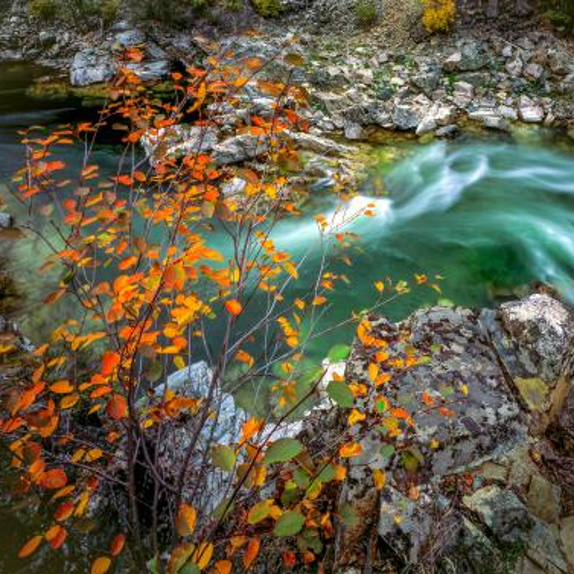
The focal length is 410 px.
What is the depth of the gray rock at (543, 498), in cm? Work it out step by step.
Edges: (542, 475), (542, 519)
Real size ~ 28.7 cm
Apparent size = 519 - 475 = 44 px
Distance = focal length * real size / apparent size = 410 * 28.7 / 44 = 267.4 cm
